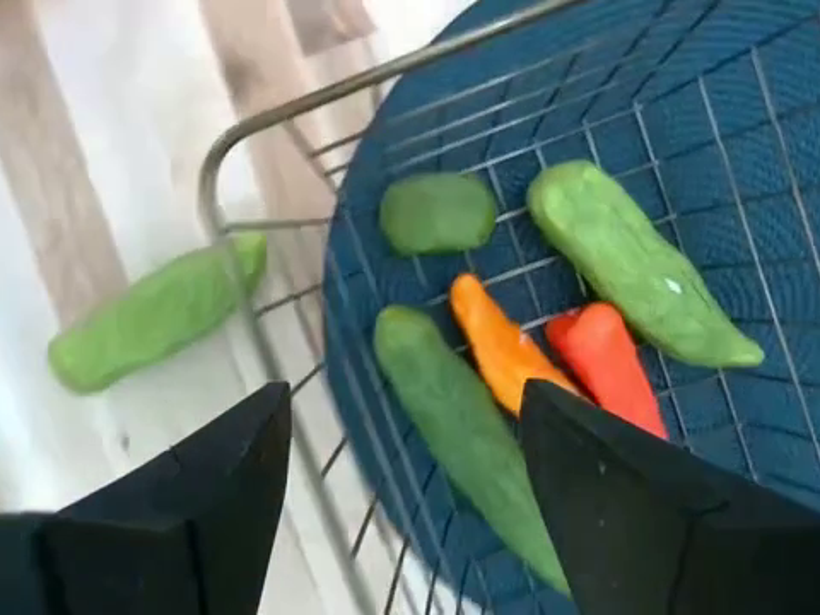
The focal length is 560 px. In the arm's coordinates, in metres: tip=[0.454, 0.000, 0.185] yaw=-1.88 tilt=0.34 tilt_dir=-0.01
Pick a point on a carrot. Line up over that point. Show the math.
Carrot: pixel (509, 357)
Spot straight below the gripper: (414, 340)
Error right in the picture ≈ 0.046 m
Error up in the picture ≈ -0.009 m
Picture right, in the arm's axes = (cos(yaw), sin(yaw)) = (cos(-1.88), sin(-1.88)) = (-0.304, -0.953)
Picture up, in the arm's axes = (-sin(yaw), cos(yaw)) = (0.953, -0.304)
Move = error right × picture right + error up × picture up = 0.046 × (-0.304, -0.953) + (-0.009) × (0.953, -0.304) = (-0.023, -0.041) m
Goal = tip + move = (0.454, 0.000) + (-0.023, -0.041) = (0.431, -0.041) m
Distance to move = √((-0.023)² + (-0.041)²) = 0.047 m
Already lined up (within 0.02 m)? 0.047 ≥ 0.02, so no
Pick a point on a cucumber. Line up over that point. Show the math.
Cucumber: pixel (441, 392)
Spot straight below the gripper: (414, 340)
Error right in the picture ≈ 0.013 m
Error up in the picture ≈ -0.024 m
Picture right, in the arm's axes = (cos(yaw), sin(yaw)) = (cos(-1.88), sin(-1.88)) = (-0.304, -0.953)
Picture up, in the arm's axes = (-sin(yaw), cos(yaw)) = (0.953, -0.304)
Move = error right × picture right + error up × picture up = 0.013 × (-0.304, -0.953) + (-0.024) × (0.953, -0.304) = (-0.027, -0.005) m
Goal = tip + move = (0.454, 0.000) + (-0.027, -0.005) = (0.427, -0.005) m
Distance to move = √((-0.027)² + (-0.005)²) = 0.027 m
Already lined up (within 0.02 m)? 0.027 ≥ 0.02, so no
